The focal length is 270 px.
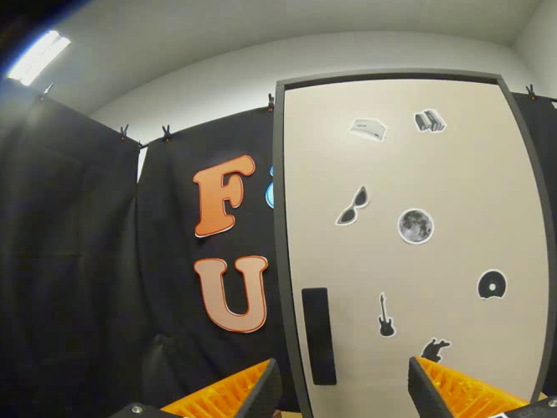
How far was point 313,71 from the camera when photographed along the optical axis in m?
1.171

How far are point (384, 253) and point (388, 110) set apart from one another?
0.206 m

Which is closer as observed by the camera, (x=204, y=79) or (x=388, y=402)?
(x=388, y=402)

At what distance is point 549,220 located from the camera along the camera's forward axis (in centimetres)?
20.7

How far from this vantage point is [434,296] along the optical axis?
0.803 ft

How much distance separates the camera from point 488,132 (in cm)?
25.8

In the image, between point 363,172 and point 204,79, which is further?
point 204,79

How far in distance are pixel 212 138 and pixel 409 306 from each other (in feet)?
3.251

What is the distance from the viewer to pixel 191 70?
57.16 inches

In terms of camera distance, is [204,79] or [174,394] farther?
[204,79]

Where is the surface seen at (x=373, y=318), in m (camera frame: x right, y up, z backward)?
(0.101, -0.138, -0.264)

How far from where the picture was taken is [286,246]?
319 millimetres

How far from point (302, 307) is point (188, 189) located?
0.827 metres

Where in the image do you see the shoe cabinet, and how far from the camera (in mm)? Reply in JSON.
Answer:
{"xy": [415, 271], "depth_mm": 259}

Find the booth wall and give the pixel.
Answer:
(55,271)

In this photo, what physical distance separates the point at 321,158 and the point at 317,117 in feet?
0.228

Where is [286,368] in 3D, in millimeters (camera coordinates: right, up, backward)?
(-6, -557, -719)

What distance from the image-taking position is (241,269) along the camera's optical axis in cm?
84.2

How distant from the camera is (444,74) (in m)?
0.295
